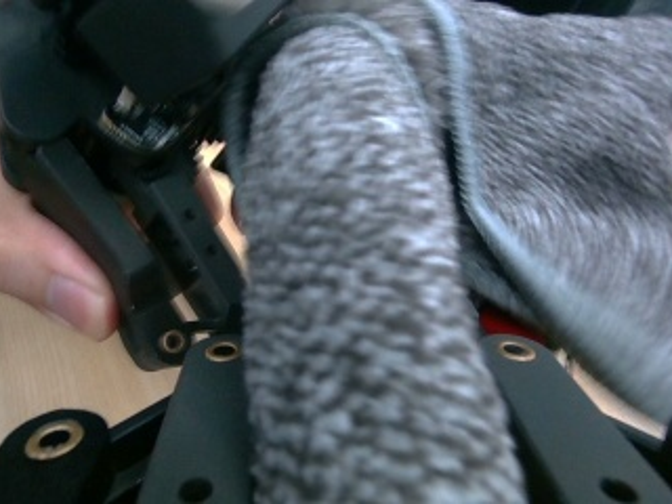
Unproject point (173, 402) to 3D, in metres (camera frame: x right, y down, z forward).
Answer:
(-0.024, 0.022, 0.066)

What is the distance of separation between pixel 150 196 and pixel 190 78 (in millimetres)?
31

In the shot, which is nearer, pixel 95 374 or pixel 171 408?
pixel 171 408

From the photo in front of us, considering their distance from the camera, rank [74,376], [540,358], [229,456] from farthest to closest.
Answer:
[74,376], [540,358], [229,456]

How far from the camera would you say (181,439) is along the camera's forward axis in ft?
0.196

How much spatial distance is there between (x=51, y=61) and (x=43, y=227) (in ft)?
0.118

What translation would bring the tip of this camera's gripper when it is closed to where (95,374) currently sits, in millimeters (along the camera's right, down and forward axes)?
(-115, 52, 96)

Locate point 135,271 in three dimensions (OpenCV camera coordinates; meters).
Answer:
(-0.042, 0.004, 0.094)

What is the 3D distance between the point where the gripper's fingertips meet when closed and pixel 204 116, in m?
0.054

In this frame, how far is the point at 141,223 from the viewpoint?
4.35 inches

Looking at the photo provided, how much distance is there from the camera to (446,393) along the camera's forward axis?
2.18 inches

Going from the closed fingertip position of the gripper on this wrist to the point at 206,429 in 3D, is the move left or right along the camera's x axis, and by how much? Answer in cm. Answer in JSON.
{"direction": "left", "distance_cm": 1.9}

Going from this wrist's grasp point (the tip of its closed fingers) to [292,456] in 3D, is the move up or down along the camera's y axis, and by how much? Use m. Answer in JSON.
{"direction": "down", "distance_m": 0.019}

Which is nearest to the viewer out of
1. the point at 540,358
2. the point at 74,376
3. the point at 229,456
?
the point at 229,456

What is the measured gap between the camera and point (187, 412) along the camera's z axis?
0.065m

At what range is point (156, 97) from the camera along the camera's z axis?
8.9 cm

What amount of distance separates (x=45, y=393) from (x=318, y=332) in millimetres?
194

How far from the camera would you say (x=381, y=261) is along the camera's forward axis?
0.065 metres

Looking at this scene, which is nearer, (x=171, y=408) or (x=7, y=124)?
(x=171, y=408)

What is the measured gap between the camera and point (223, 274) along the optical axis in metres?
0.108

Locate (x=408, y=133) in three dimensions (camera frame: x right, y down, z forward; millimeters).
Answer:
(12, -20, 79)

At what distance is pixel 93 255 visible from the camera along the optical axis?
9.8cm

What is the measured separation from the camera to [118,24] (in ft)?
0.250

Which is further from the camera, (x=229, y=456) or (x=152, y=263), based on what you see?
(x=152, y=263)

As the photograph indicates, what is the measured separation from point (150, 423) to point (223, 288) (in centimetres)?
4.0

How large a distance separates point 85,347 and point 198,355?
17.4 centimetres
